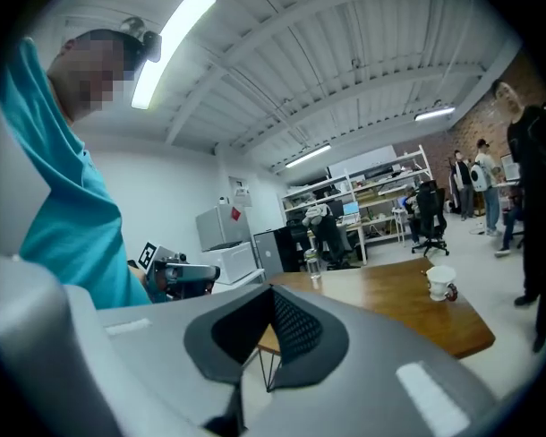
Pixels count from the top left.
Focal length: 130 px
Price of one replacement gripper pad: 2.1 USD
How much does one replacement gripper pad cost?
One replacement gripper pad costs 2.1 USD.
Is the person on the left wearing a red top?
No, it's blue.
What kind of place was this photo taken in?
It looks like an indoor workshop or lab with a high white ceiling and metal shelving.
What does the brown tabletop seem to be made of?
It seems to be made of wood.
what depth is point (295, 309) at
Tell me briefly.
Estimated at 7.3 centimetres.
